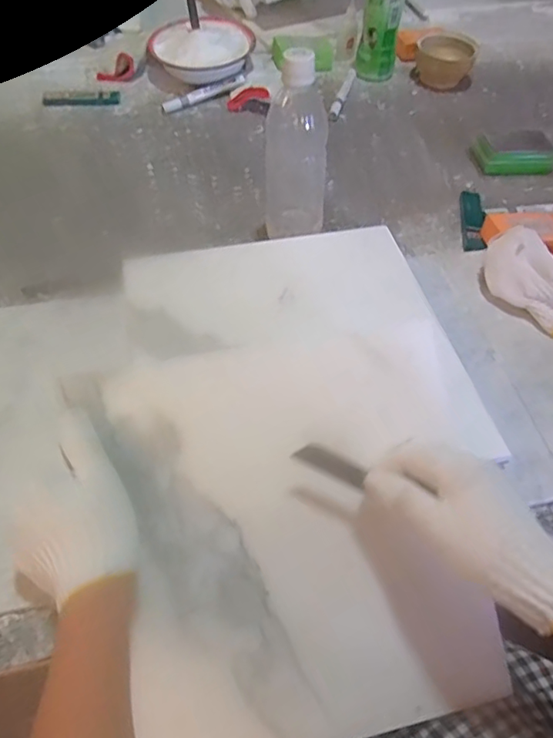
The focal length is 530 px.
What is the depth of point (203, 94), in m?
0.810
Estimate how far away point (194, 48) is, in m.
0.824
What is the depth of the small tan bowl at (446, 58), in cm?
86.6
